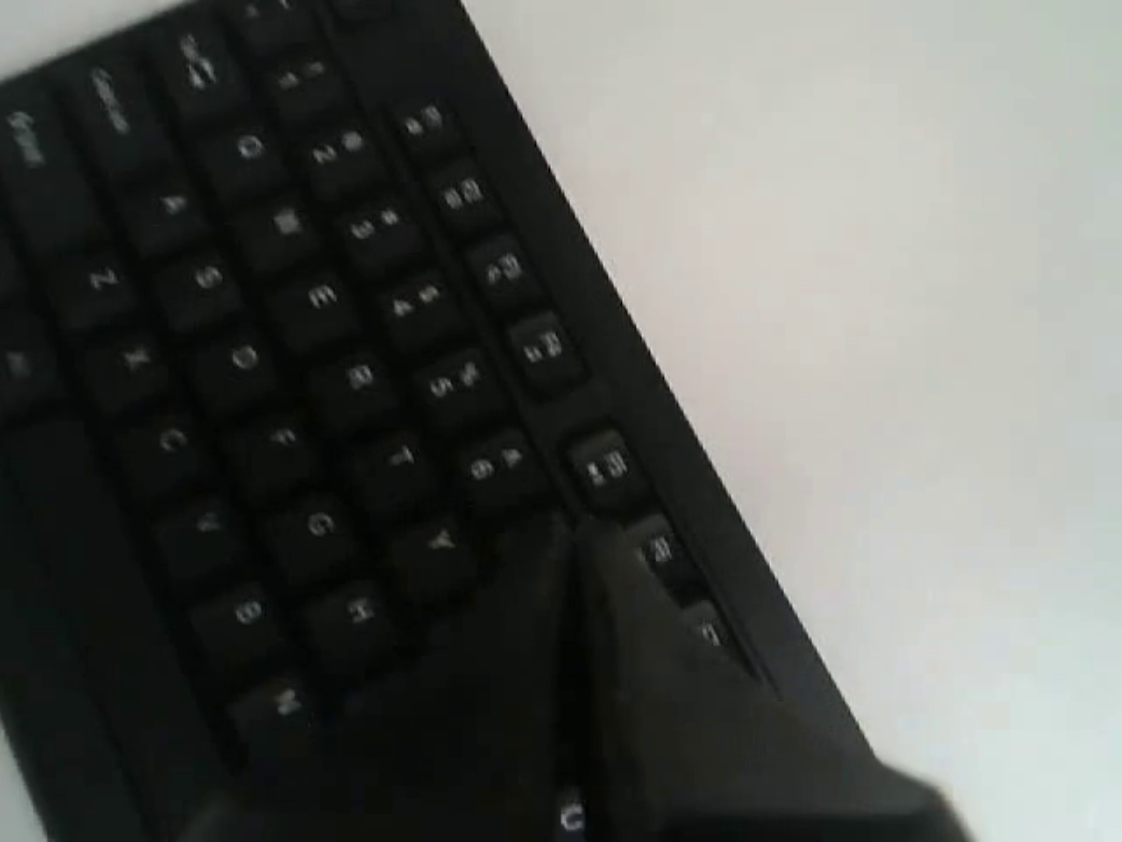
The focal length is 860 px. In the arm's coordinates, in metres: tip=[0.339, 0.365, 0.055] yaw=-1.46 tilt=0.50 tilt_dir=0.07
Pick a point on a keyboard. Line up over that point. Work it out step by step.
Keyboard: pixel (265, 351)
Where the gripper would land: (557, 593)
Error right in the image ≈ -0.059 m
Error up in the image ≈ 0.046 m
Image right, in the arm's axes = (cos(yaw), sin(yaw)) = (cos(-1.46), sin(-1.46)) = (0.111, -0.994)
Image up, in the arm's axes = (-sin(yaw), cos(yaw)) = (0.994, 0.111)
Move = error right × image right + error up × image up = -0.059 × (0.111, -0.994) + 0.046 × (0.994, 0.111) = (0.039, 0.064) m
Goal = tip + move = (0.339, 0.365) + (0.039, 0.064) = (0.378, 0.429) m
Length of the move = √(0.039² + 0.064²) = 0.075 m
Lined up already (within 0.02 m)? 0.075 ≥ 0.02, so no
